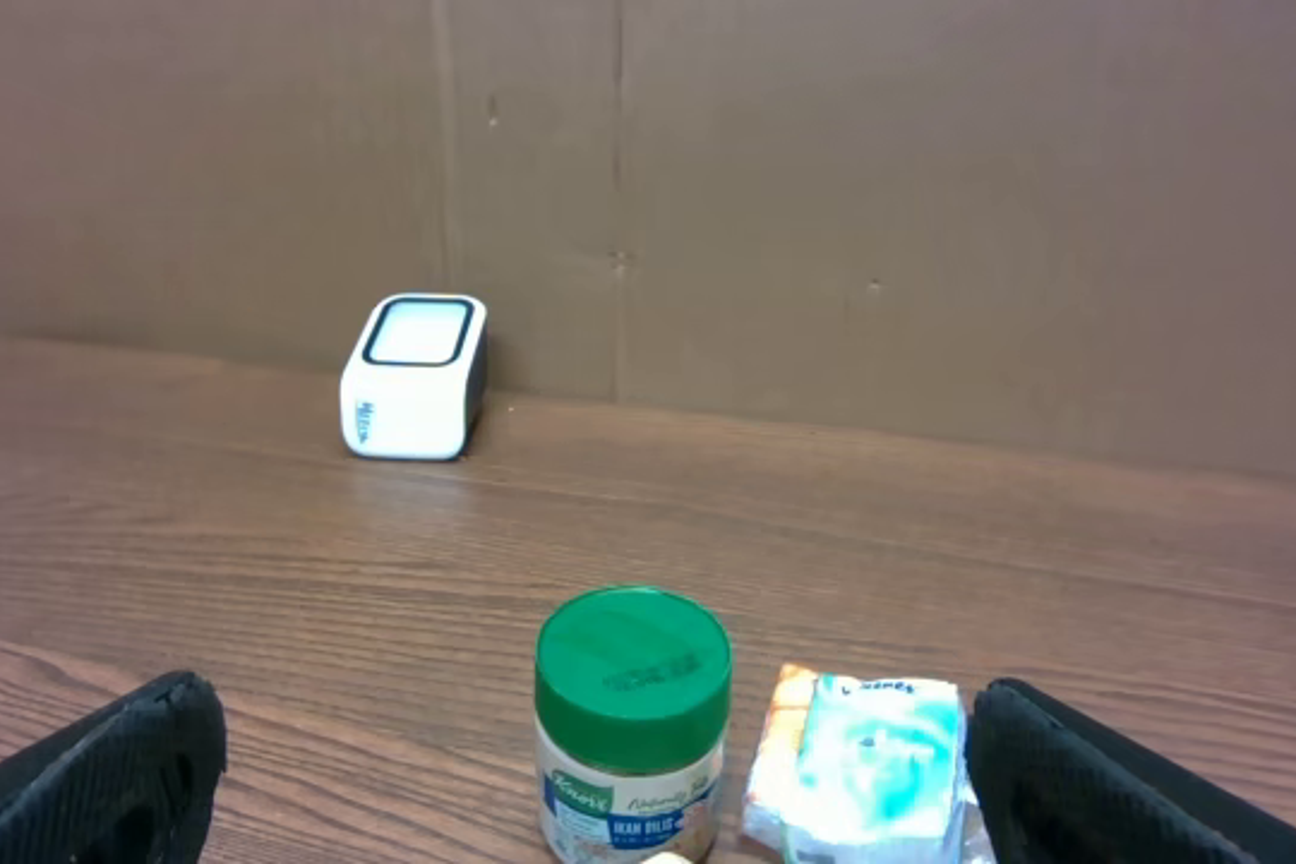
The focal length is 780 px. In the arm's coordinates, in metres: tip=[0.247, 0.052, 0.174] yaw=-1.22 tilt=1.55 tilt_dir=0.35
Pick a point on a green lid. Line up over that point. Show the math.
Green lid: at (637, 661)
Going straight down, the gripper lands: below the image
Error right in the image ≈ 0.012 m
Error up in the image ≈ 0.126 m
Image right, in the arm's axes = (cos(yaw), sin(yaw)) = (cos(-1.22), sin(-1.22)) = (0.344, -0.939)
Image up, in the arm's axes = (-sin(yaw), cos(yaw)) = (0.939, 0.344)
Move = error right · image right + error up · image up = 0.012 · (0.344, -0.939) + 0.126 · (0.939, 0.344) = (0.122, 0.032) m
New position = tip + move = (0.247, 0.052) + (0.122, 0.032) = (0.369, 0.084) m
Length of the move = √(0.122² + 0.032²) = 0.126 m
Lined up before moving (within 0.02 m)? 0.126 ≥ 0.02, so no
